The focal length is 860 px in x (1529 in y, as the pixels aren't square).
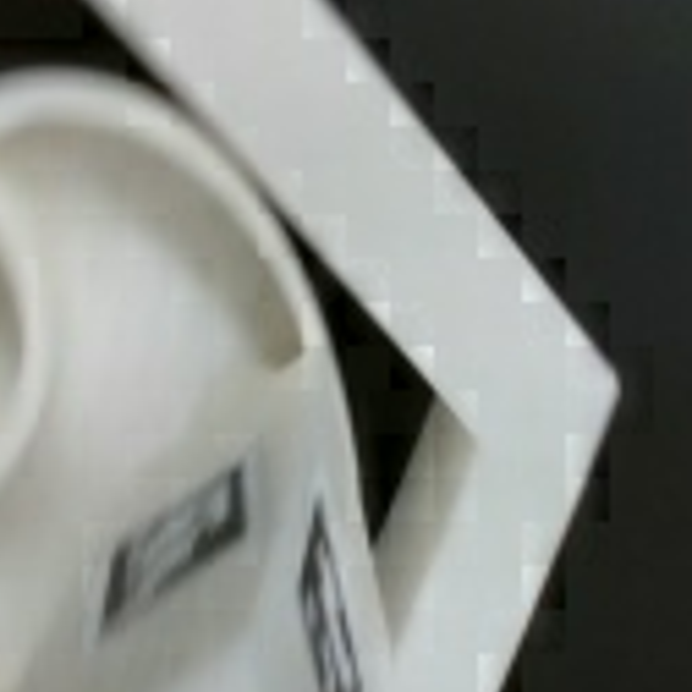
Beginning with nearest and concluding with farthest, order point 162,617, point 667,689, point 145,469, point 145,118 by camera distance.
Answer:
point 162,617
point 145,118
point 145,469
point 667,689

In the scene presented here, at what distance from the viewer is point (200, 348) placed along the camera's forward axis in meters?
0.170

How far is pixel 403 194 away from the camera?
0.152 m

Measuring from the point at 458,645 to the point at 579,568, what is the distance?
0.151ft

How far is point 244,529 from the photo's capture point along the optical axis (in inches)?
4.56

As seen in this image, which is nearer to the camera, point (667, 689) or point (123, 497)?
point (123, 497)

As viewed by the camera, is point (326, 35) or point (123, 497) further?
point (123, 497)

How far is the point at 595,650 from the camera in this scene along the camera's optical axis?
0.651 feet

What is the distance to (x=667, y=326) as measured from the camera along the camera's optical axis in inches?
7.59

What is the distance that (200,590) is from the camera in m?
0.109

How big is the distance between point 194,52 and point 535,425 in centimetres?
7.1

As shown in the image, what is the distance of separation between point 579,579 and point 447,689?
0.157ft

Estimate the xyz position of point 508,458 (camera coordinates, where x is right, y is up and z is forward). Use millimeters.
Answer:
(30, -12, 160)

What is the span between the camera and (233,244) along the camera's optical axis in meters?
0.165

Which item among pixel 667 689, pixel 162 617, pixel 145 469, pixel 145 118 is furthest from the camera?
pixel 667 689

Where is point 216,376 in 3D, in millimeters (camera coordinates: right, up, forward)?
(-25, -3, 171)

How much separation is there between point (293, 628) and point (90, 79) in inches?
3.51

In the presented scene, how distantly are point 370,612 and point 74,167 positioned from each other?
2.71 inches

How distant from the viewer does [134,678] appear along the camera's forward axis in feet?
0.335

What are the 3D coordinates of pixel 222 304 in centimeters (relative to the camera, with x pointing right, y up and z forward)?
(-2.4, 0.4, 16.9)

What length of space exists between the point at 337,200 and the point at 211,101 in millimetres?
23

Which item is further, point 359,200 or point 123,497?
point 123,497

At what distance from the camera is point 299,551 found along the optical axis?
0.378 ft
